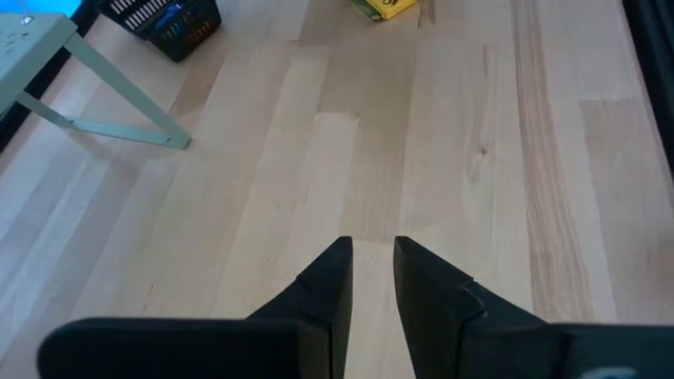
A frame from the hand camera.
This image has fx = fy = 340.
**How far do I need to slide sideways to line up with the basket @ (172,22) in cm? Roughly is fine. Reply in plain English.**
The lateral offset of the basket @ (172,22) from the gripper fingertips is 22 centimeters left.

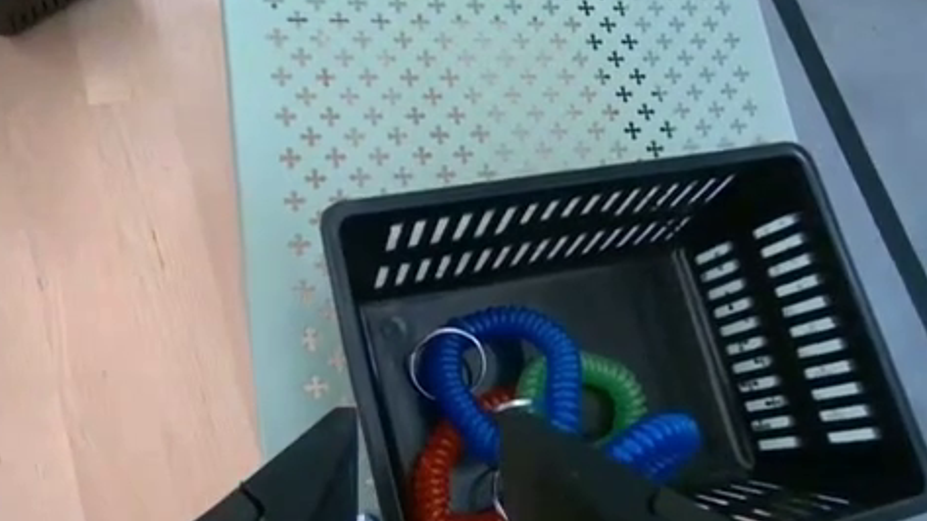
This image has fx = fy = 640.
**How far do I need to slide sideways to line up with the black basket @ (677,253) in cm? Roughly is fine. Reply in plain English.**
The lateral offset of the black basket @ (677,253) from the gripper fingertips is 10 centimeters right.

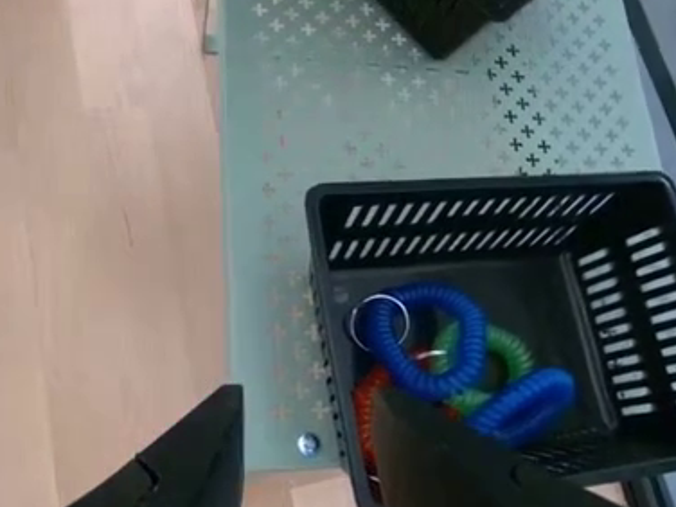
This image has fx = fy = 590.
**How far do I need to slide sideways to line up with the small black basket @ (448,20) in cm? Roughly is fine. Reply in plain English.**
The lateral offset of the small black basket @ (448,20) from the gripper fingertips is 8 centimeters right.

